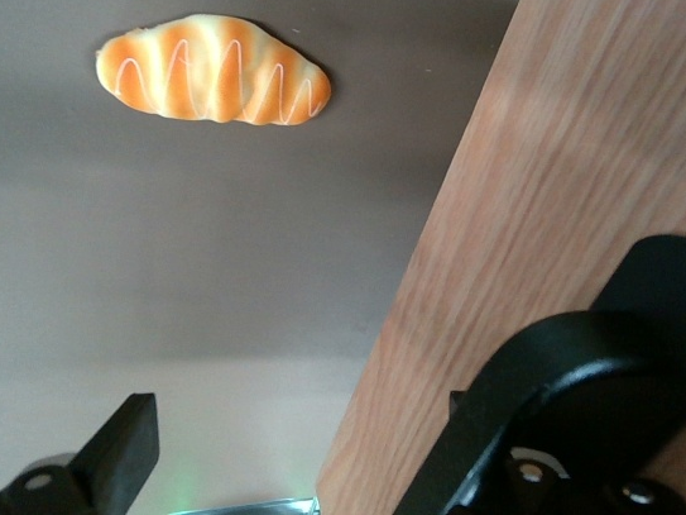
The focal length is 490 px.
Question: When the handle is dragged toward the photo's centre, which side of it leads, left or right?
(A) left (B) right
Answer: A

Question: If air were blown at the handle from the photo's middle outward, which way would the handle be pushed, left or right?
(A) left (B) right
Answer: B

